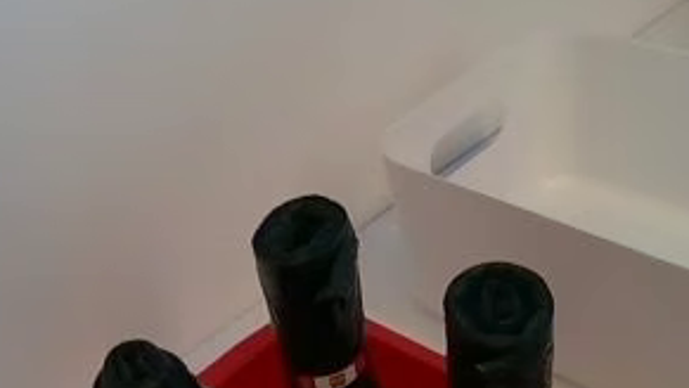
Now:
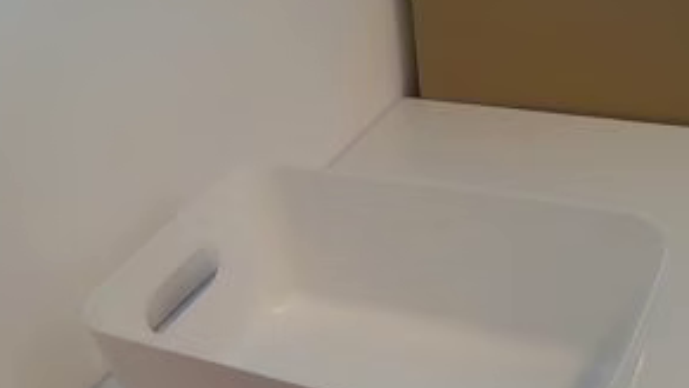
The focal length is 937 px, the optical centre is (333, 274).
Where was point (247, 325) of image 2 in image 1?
[516, 193]
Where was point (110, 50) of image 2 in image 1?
out of view
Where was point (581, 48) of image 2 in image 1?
out of view
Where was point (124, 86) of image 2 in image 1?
out of view
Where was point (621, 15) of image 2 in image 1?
out of view
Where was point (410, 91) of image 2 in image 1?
out of view
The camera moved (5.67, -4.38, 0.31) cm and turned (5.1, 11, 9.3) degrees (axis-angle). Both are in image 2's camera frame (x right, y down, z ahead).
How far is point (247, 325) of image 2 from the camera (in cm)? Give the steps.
In image 1: (516, 193)
Lens distortion: small
Without the rotation = (516, 193) rotated by (-5.1, -11, -9.3) degrees = (326, 264)
Disparity in x = 326 - 247 = 79 px
Pixels from centre = 326 - 333 = -7 px
Depth = (focal length · move right - pixels from centre · move ahead) / disparity = (937 · 5.67 - (-7) · 0.31) / 79 = (5312.79 - (-2.17)) / 79 = 5314.96 / 79 = 67.3 cm
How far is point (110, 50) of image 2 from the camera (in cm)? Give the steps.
In image 1: out of view, so can't triangulate
Depth ≈ 61.3 cm
